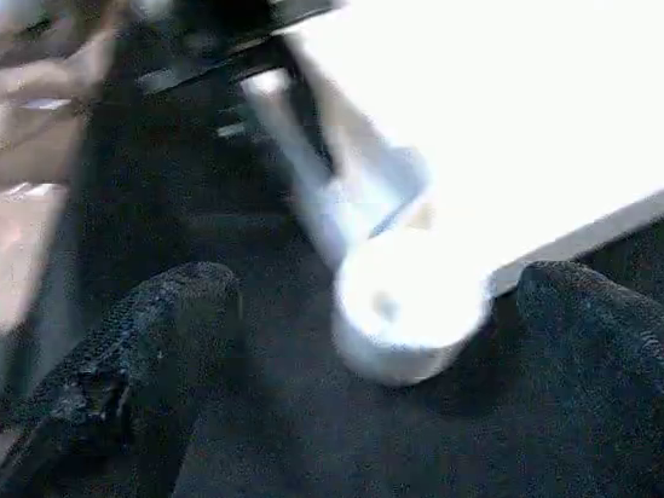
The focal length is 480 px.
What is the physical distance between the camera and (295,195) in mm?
270

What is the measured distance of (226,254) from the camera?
9.30 inches

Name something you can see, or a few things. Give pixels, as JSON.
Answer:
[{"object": "corner socket", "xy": [408, 308]}]

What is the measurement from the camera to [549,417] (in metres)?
0.199

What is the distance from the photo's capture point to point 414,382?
0.205 m

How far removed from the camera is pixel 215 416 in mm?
187
